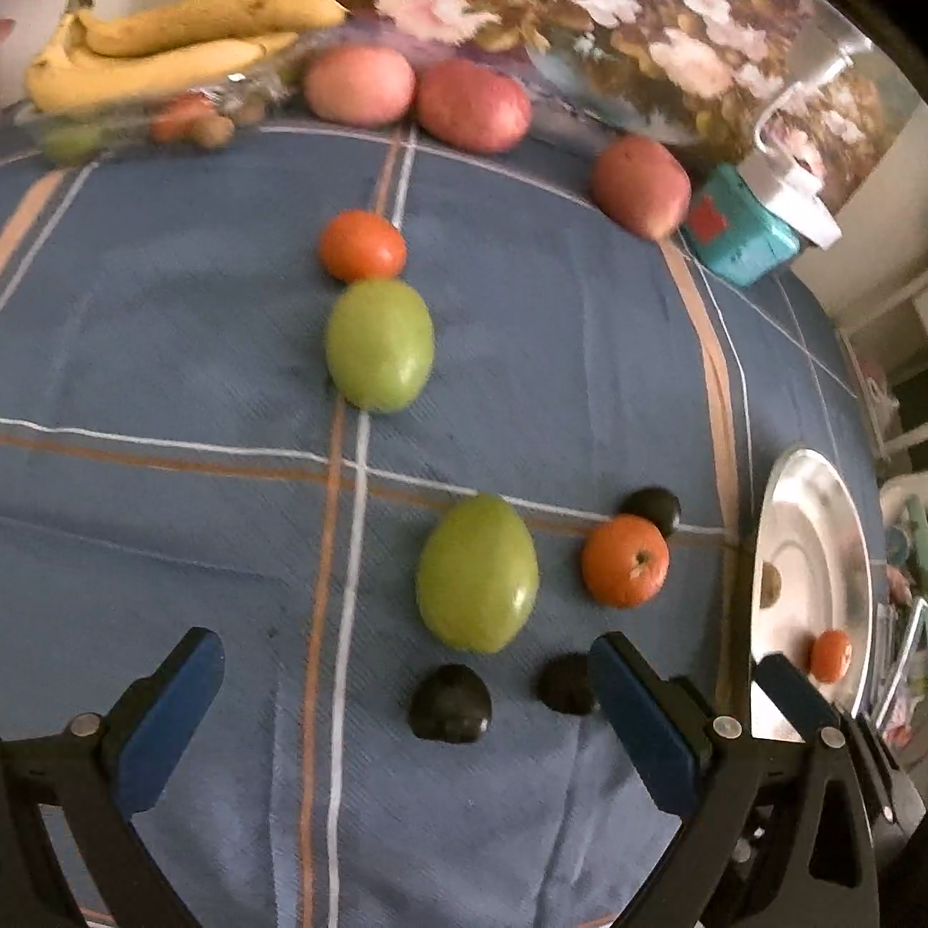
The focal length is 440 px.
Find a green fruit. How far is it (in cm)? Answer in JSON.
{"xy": [475, 581], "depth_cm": 12.8}
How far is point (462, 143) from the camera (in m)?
0.217
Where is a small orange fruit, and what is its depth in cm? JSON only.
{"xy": [360, 246], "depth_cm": 15.4}
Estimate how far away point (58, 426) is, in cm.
13.4
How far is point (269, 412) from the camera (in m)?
0.155
